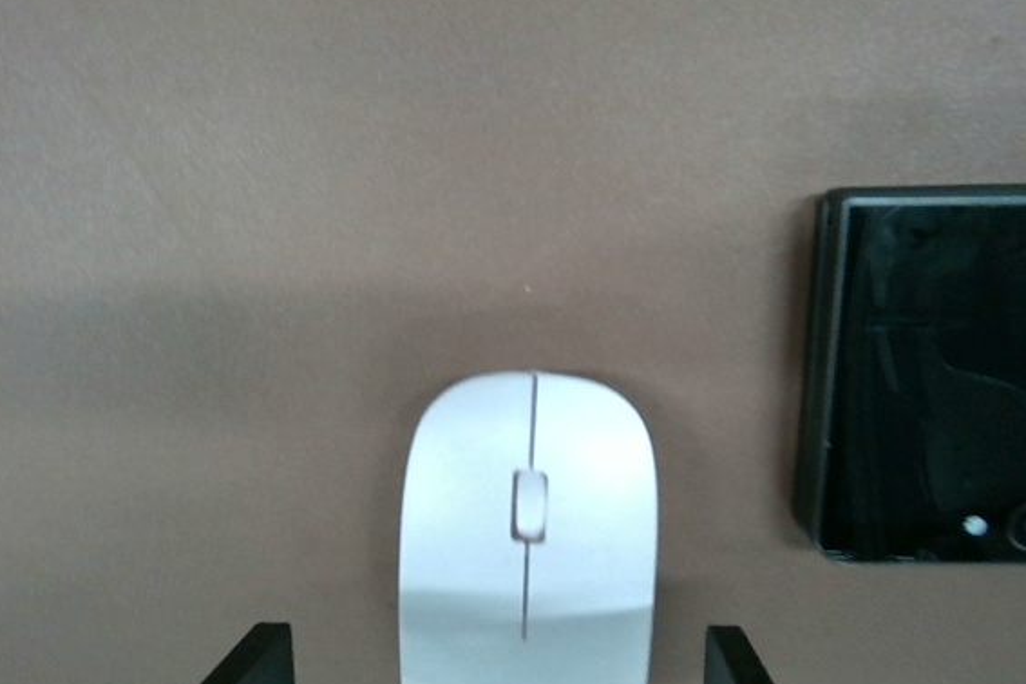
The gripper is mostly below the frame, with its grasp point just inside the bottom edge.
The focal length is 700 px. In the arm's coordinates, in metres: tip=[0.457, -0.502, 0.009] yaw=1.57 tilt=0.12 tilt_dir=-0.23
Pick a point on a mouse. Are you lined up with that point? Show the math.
Mouse: pixel (529, 581)
Where the gripper would land: (499, 665)
Offset right in the image ≈ 0.008 m
Offset up in the image ≈ 0.026 m
Image right, in the arm's axes = (cos(yaw), sin(yaw)) = (cos(1.57), sin(1.57)) = (0.001, 1.000)
Image up, in the arm's axes = (-sin(yaw), cos(yaw)) = (-1.000, 0.001)
Move = offset right * image right + offset up * image up = 0.008 * (0.001, 1.000) + 0.026 * (-1.000, 0.001) = (-0.026, 0.008) m
Goal = tip + move = (0.457, -0.502) + (-0.026, 0.008) = (0.431, -0.494) m
Distance to move = sqrt((-0.026)^2 + 0.008^2) = 0.027 m
Lined up (within 0.02 m)? 0.027 >= 0.02, so no
